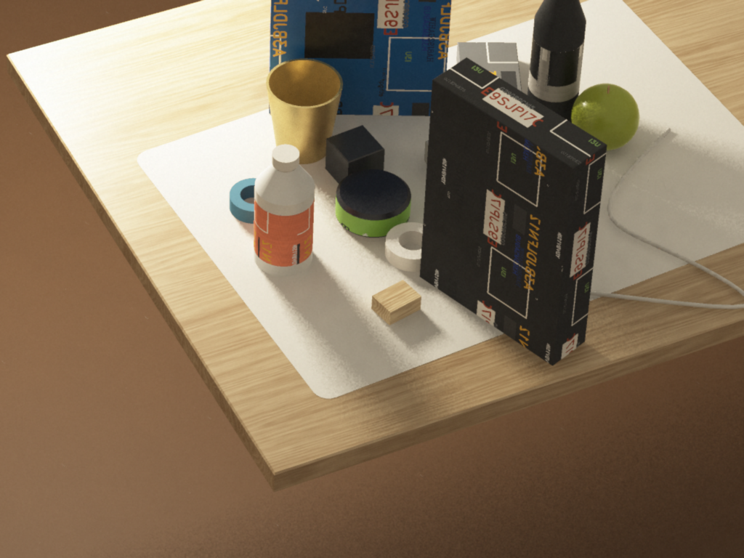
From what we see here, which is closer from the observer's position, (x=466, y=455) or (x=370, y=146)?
(x=370, y=146)

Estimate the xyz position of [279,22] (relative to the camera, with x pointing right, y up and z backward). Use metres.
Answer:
(-0.106, 0.292, -3.890)

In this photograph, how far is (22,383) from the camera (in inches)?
178.20

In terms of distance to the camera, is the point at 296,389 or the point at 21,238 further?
the point at 21,238

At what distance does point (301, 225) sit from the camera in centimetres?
374.1

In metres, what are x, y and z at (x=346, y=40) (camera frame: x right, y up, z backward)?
(-0.030, 0.274, -3.910)

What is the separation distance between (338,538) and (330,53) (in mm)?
727

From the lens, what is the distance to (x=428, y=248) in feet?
12.31

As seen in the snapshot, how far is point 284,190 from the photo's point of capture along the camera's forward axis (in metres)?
3.71

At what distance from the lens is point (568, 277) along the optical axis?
3.62m

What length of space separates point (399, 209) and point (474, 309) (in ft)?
0.51

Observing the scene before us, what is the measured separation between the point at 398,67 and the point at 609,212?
300 millimetres

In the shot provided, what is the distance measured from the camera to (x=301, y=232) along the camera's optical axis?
3.75 meters

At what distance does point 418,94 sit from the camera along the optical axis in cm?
396.8

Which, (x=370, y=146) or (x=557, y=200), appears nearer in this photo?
(x=557, y=200)

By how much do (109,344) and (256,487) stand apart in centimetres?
32.6

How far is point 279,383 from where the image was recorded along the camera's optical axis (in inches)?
144.26
